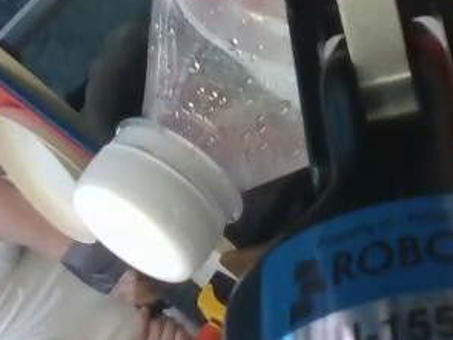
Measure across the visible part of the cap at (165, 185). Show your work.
Real span ≈ 3.7 cm
Endpoints: (116, 254), (195, 146)
Span in the image = √((195 − 116)² + (254 − 146)²) = 134 px
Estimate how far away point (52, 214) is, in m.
1.355
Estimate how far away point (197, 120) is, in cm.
23.8
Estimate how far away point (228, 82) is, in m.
0.234
